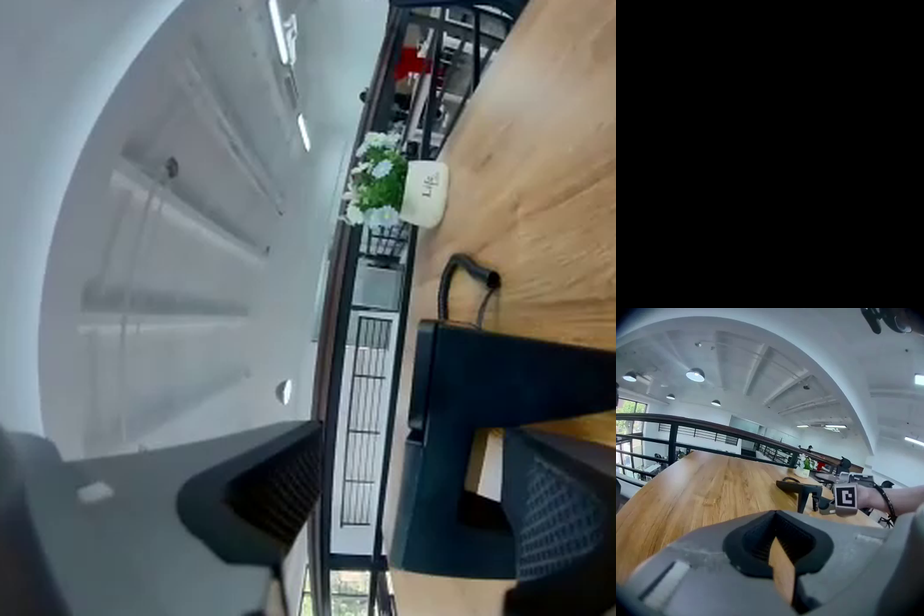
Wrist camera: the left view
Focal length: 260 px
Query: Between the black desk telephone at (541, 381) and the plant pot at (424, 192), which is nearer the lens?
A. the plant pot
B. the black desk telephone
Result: B
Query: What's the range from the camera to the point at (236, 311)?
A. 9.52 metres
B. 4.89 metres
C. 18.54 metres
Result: B
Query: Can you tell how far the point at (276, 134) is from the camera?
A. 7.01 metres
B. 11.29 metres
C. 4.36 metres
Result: C
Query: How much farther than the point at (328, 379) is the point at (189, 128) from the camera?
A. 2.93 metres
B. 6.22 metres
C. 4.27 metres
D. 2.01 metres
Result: D
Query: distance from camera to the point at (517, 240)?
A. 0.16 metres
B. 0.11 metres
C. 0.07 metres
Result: A
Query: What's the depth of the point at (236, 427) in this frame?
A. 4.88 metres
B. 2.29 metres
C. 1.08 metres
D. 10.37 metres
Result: A
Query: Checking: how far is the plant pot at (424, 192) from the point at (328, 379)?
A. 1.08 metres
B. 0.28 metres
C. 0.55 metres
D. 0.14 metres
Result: C
